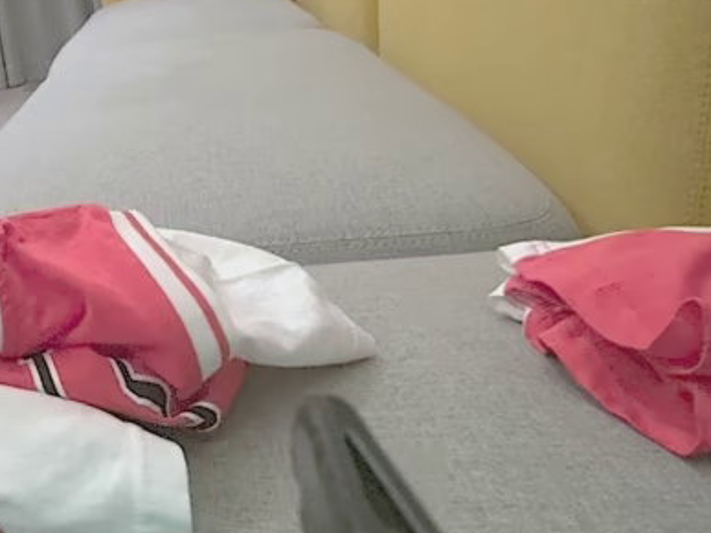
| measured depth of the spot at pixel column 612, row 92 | 0.753 metres |
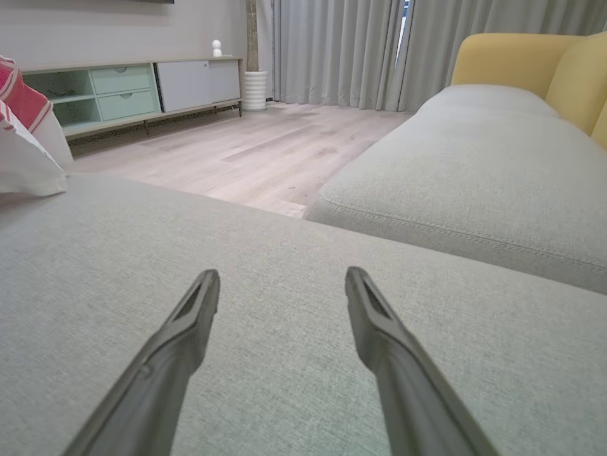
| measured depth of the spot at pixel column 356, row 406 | 0.152 metres |
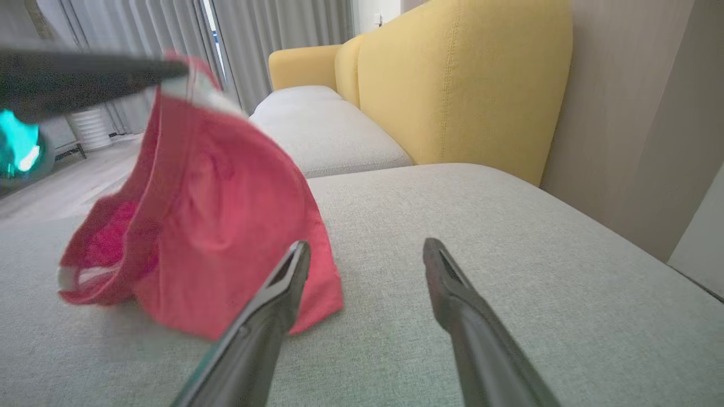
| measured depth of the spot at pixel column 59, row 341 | 0.207 metres |
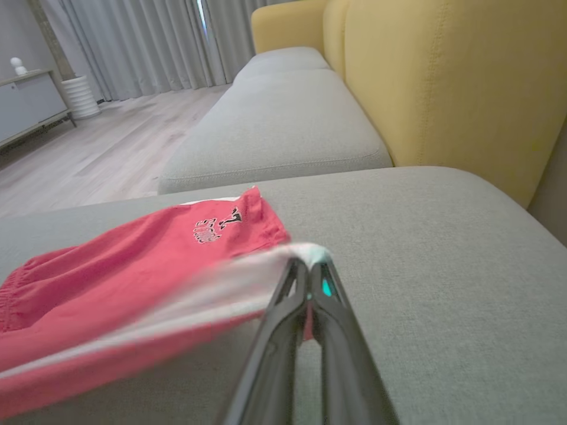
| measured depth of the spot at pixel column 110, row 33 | 3.442 metres |
